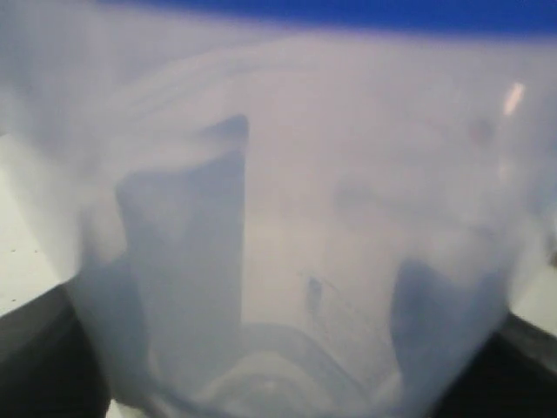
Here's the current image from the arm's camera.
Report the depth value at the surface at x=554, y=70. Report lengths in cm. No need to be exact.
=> Estimated at 26cm.
